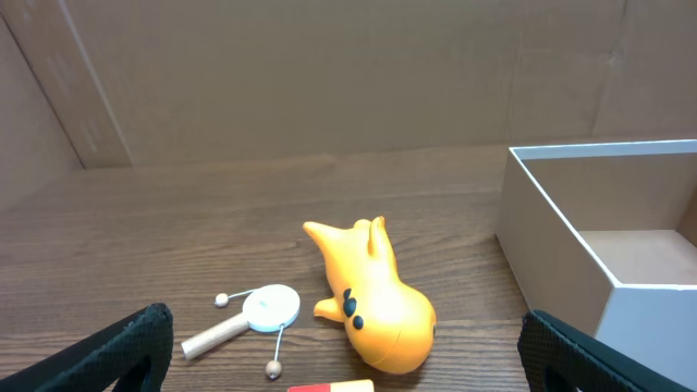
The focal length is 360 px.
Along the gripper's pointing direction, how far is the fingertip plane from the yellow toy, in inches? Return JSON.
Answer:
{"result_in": 4.2}
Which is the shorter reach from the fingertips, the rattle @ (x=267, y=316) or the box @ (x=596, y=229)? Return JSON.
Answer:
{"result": "rattle"}
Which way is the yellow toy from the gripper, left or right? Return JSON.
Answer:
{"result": "right"}
